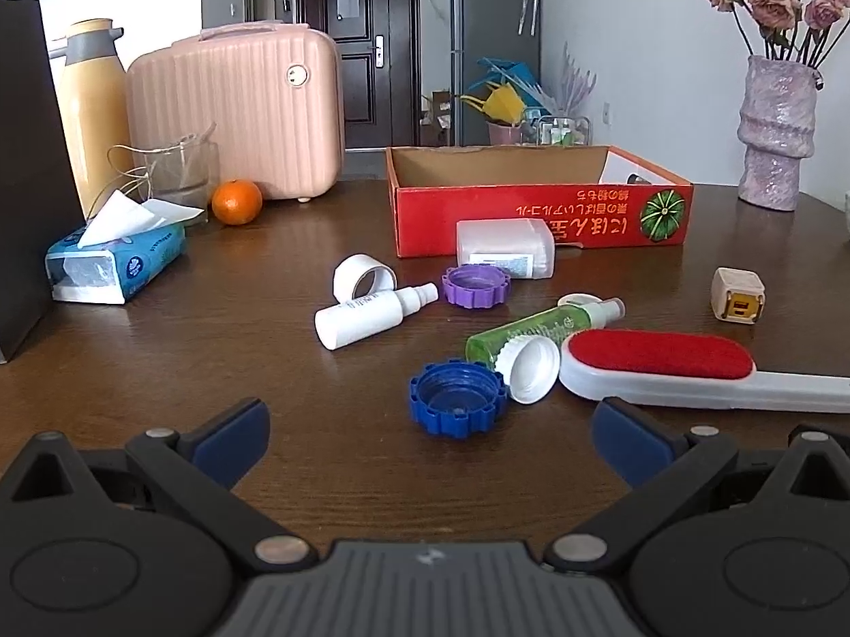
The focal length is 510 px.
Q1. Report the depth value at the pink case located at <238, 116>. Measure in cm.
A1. 60.8 cm, roughly.

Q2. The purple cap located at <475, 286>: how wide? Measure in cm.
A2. Maybe 5.4 cm.

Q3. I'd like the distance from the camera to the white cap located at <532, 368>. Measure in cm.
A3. 29.6 cm, roughly.

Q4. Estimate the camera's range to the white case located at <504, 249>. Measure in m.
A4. Depth: 0.434 m.

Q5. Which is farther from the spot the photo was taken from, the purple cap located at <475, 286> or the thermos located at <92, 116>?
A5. I'd go with the thermos.

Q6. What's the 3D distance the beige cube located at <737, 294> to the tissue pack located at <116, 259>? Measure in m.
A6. 0.530 m or so.

